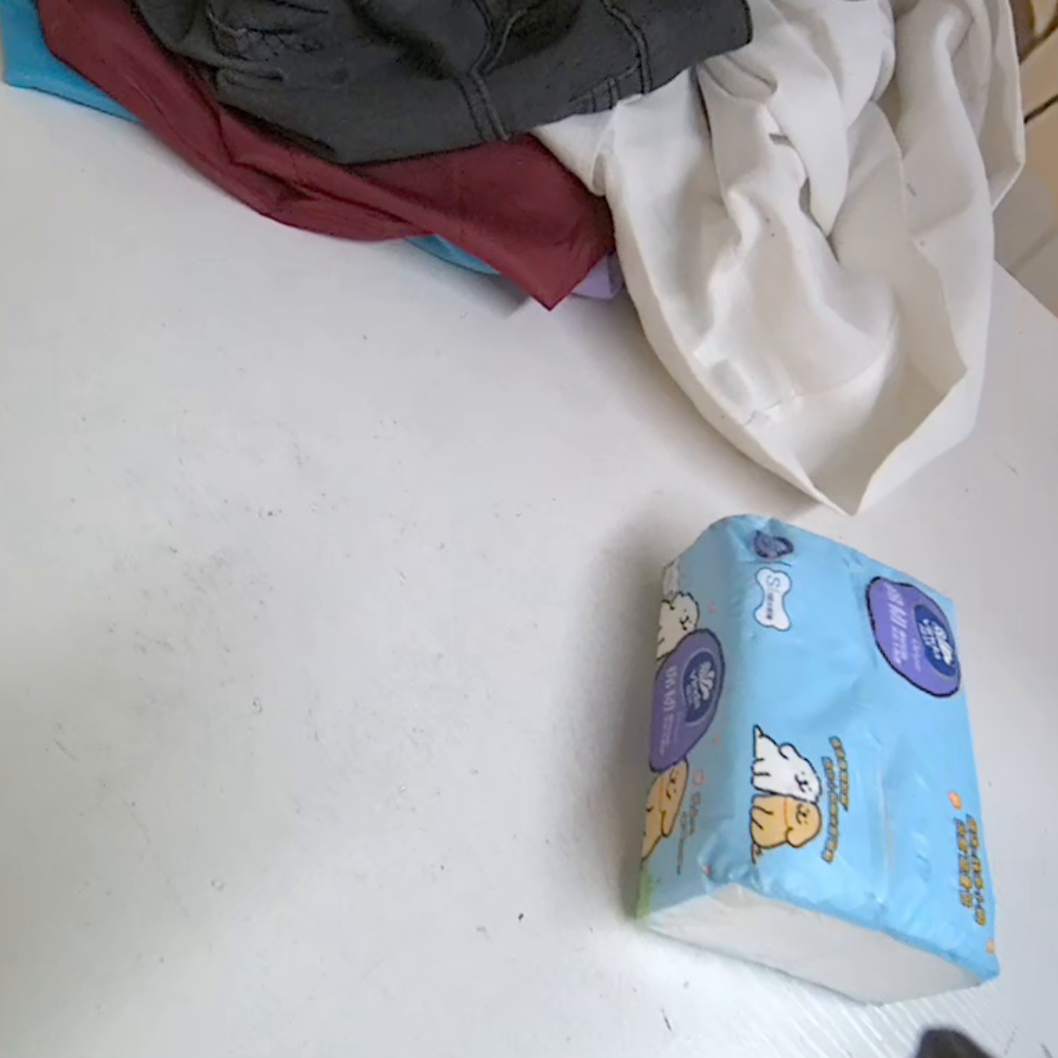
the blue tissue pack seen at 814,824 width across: 4 in
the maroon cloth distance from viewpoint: 17 in
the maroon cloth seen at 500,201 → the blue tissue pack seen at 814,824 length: 12 in
